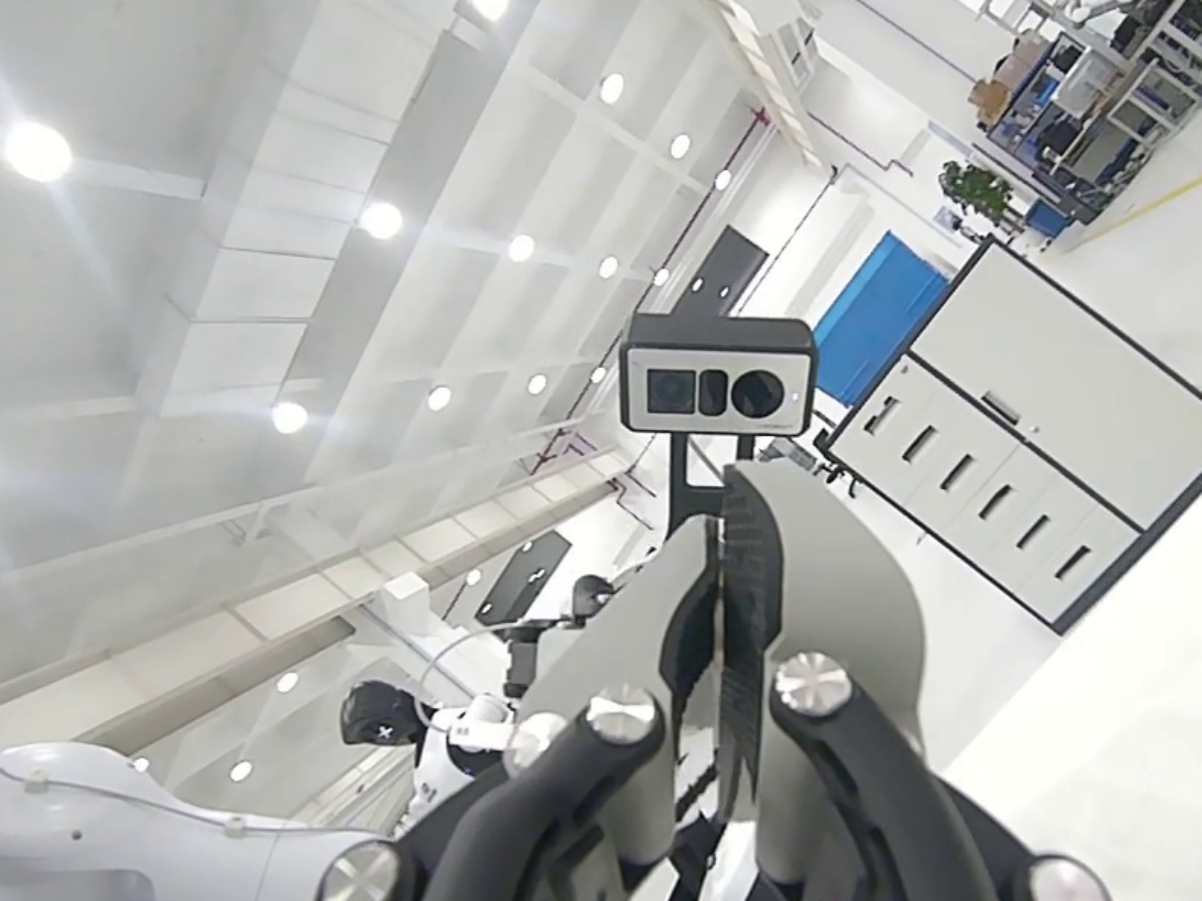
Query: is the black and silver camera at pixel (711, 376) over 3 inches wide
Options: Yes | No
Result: No
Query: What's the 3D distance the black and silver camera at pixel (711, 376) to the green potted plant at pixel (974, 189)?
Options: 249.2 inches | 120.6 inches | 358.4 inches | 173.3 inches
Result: 249.2 inches
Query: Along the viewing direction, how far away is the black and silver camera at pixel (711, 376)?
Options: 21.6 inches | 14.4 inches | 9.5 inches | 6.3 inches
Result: 9.5 inches
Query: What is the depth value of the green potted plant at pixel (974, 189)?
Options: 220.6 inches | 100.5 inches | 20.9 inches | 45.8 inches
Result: 220.6 inches
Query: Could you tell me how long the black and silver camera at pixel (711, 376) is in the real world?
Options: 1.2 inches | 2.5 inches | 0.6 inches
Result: 2.5 inches
